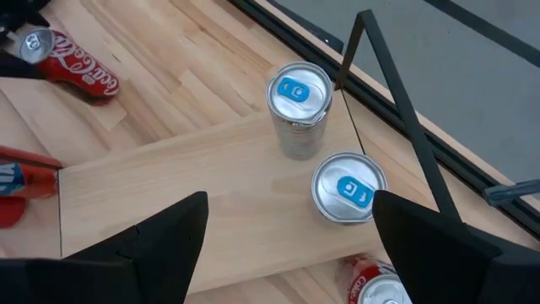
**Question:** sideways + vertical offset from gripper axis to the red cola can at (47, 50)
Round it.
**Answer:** 28 cm to the left, then 6 cm up

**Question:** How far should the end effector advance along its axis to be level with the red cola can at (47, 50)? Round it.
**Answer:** 26 cm

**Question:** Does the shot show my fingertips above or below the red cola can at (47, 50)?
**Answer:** below

